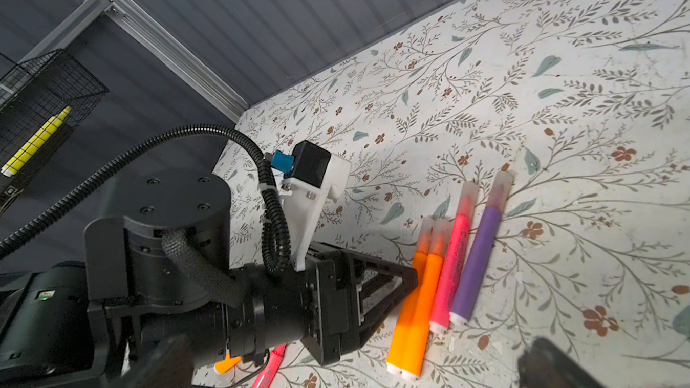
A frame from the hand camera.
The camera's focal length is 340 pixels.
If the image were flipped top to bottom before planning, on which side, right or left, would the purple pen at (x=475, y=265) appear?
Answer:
Right.
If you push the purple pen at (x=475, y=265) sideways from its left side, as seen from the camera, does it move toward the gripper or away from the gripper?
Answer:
Away from the gripper.
